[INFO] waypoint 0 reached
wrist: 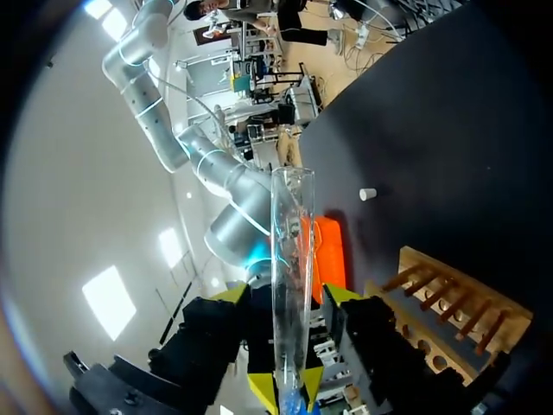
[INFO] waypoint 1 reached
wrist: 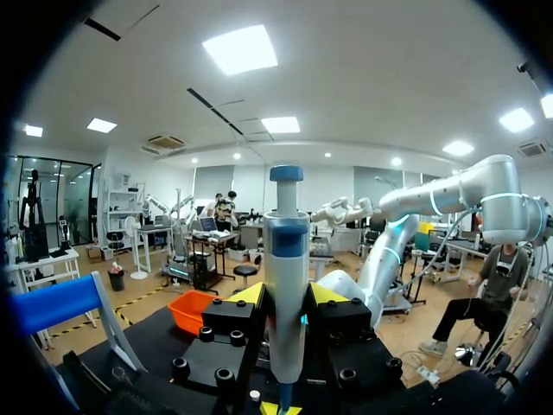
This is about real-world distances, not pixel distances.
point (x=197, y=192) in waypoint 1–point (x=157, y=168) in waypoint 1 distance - 5.2 feet.
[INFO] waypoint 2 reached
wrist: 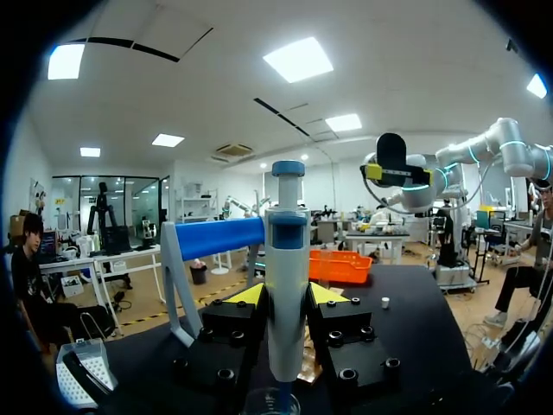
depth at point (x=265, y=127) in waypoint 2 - 10.4 feet.
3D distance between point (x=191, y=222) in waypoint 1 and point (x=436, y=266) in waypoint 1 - 17.0 feet.
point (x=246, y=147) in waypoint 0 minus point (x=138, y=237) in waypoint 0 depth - 9.3 feet.
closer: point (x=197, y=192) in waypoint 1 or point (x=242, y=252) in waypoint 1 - Point (x=242, y=252) in waypoint 1.
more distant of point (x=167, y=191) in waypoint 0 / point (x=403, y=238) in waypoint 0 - Point (x=167, y=191) in waypoint 0.
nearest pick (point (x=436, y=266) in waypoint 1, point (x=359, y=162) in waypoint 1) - Point (x=436, y=266) in waypoint 1.
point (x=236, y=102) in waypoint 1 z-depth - 7.1 feet.
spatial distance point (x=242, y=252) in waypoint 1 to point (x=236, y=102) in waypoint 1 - 9.3 feet.
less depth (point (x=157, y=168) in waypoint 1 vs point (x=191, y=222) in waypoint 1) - Point (x=191, y=222) in waypoint 1.
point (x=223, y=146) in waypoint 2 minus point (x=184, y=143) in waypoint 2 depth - 1.8 feet.
